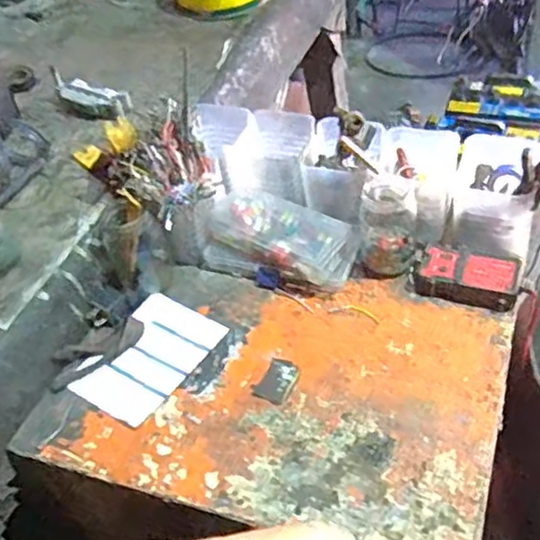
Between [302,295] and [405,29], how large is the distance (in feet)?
5.56

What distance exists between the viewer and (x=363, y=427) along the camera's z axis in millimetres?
600

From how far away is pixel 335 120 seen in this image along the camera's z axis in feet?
2.63

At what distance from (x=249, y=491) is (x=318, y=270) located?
0.794 feet

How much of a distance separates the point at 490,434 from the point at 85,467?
1.228 feet

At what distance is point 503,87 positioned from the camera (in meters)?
1.43

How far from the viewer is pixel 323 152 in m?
0.79

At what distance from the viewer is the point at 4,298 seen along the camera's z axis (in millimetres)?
678

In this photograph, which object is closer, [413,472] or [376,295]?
[413,472]

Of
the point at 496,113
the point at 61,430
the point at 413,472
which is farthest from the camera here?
the point at 496,113

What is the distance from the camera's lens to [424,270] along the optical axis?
0.69m

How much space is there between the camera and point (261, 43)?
1.03 meters

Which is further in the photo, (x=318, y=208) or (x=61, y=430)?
(x=318, y=208)

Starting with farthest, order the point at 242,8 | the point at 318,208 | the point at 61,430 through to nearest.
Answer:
the point at 242,8
the point at 318,208
the point at 61,430

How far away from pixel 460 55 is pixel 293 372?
1.56 m

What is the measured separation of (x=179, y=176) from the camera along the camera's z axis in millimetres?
743

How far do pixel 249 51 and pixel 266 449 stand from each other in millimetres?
649

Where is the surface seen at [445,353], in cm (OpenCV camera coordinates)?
(17.8, 8.3, 64.1)

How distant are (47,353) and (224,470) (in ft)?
0.74

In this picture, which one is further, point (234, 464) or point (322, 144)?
point (322, 144)

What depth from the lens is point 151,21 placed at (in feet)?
3.60

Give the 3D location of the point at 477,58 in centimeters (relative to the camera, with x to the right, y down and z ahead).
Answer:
(63.4, -64.7, 191.8)

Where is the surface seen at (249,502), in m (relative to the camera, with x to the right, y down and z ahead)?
(-0.016, 0.201, 0.569)
